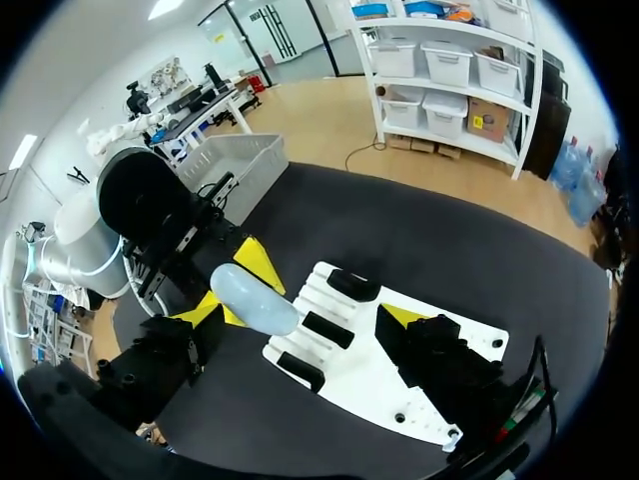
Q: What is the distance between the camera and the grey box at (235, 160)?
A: 22.5 inches
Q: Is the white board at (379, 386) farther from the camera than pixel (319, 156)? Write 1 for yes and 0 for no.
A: 0
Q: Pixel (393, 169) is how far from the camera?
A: 53.1 inches
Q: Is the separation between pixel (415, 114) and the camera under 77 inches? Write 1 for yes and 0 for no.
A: 1
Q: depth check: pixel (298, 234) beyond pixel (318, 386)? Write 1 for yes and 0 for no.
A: 1
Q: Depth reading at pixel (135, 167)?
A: 4.2 inches
